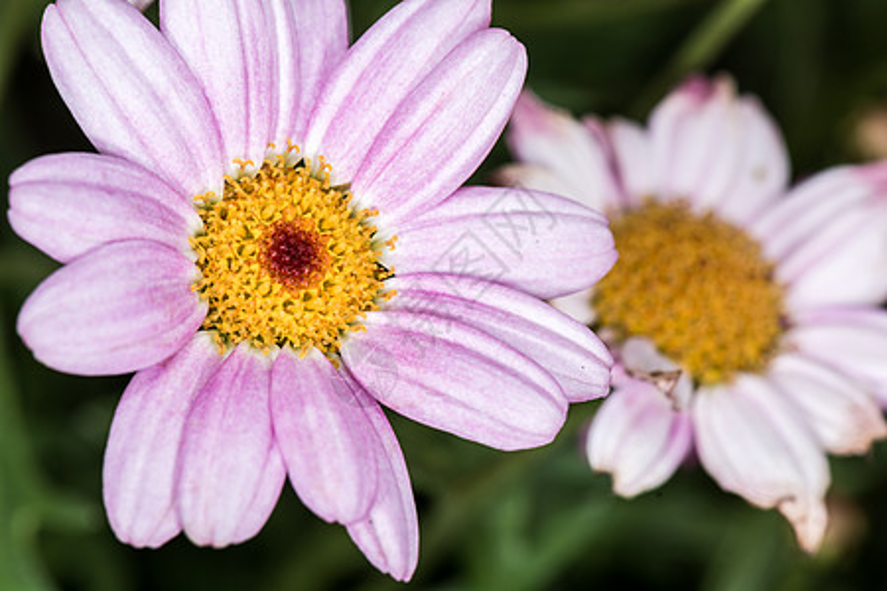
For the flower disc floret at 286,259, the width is 1.5 cm.
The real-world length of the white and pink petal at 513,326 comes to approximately 1.7 cm.
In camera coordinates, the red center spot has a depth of 14.5 cm.
